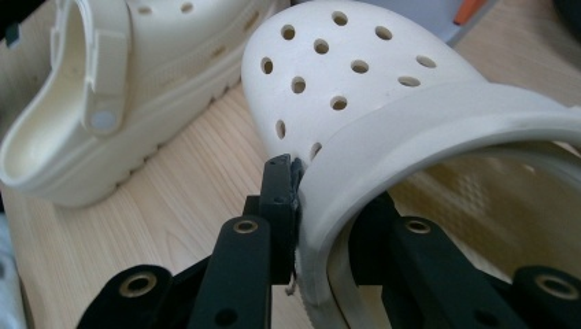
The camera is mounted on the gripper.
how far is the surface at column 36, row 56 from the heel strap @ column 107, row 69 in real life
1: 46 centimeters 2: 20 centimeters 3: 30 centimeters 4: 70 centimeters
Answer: 3
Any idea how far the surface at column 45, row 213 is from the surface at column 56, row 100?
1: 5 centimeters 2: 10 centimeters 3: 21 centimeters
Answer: 2
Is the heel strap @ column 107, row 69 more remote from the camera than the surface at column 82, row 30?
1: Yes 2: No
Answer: 2
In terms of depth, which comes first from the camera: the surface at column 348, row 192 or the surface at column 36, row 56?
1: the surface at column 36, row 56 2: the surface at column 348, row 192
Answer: 2
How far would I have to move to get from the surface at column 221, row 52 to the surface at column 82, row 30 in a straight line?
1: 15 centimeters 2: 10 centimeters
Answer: 2
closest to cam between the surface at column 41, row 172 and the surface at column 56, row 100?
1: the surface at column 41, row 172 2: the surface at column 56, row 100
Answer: 1
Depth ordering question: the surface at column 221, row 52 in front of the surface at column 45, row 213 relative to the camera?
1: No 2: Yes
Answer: 2
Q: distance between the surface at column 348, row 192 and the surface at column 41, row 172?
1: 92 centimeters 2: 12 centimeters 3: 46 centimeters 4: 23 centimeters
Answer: 4
